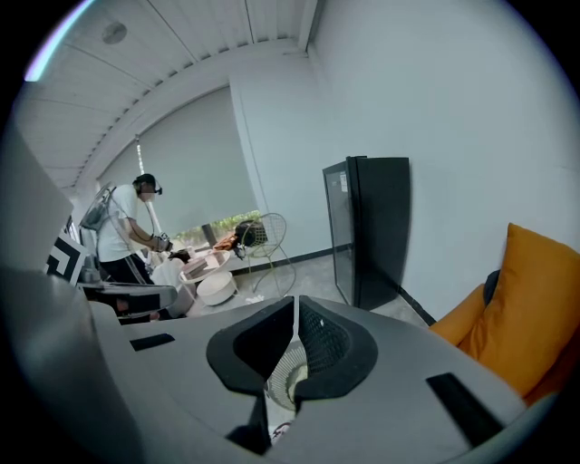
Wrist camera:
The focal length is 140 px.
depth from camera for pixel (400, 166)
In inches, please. 22.4 inches
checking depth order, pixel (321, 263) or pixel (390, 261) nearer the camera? pixel (390, 261)
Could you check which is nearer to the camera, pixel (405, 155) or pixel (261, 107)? pixel (405, 155)
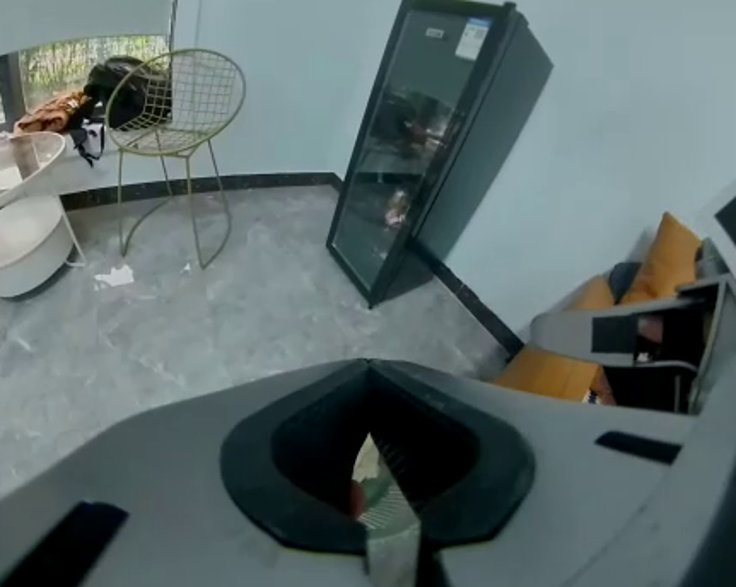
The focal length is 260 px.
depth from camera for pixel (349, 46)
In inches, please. 35.3 inches
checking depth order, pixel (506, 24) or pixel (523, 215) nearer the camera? pixel (506, 24)
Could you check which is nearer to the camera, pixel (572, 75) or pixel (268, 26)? pixel (572, 75)
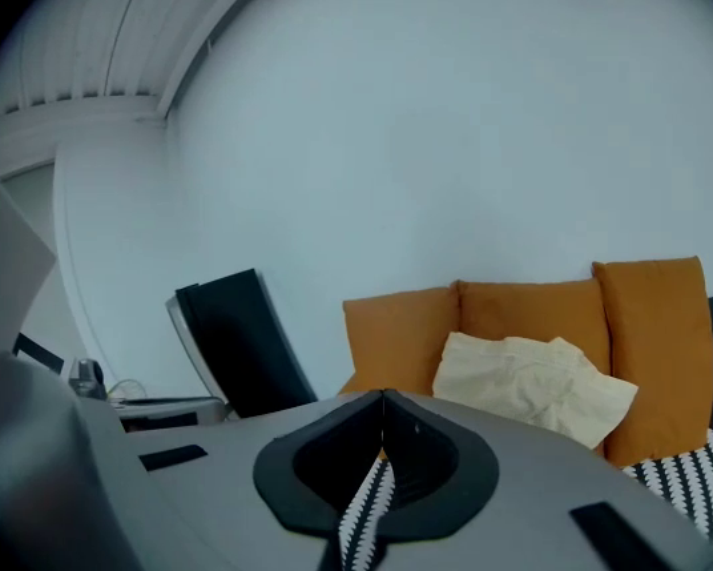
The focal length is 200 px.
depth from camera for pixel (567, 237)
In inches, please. 13.2 inches
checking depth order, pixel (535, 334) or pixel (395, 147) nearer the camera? pixel (535, 334)
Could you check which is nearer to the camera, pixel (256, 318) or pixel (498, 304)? pixel (498, 304)
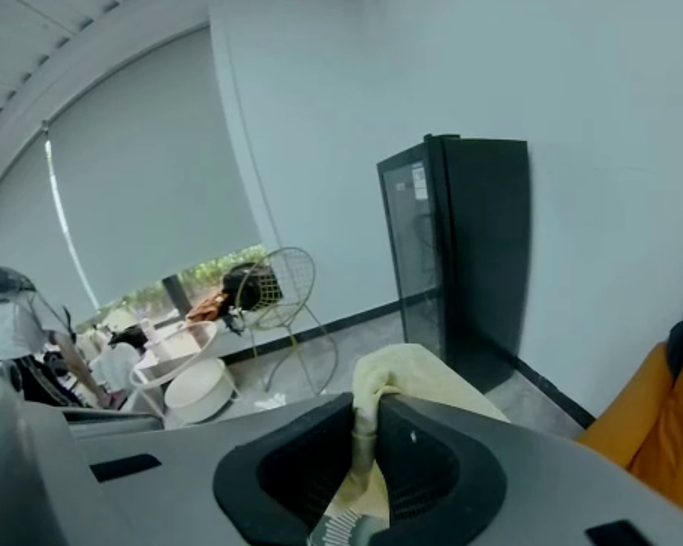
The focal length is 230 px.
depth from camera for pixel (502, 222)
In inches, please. 23.0 inches
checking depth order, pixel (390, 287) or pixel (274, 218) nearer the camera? pixel (274, 218)
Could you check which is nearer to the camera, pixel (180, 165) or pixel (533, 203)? pixel (533, 203)
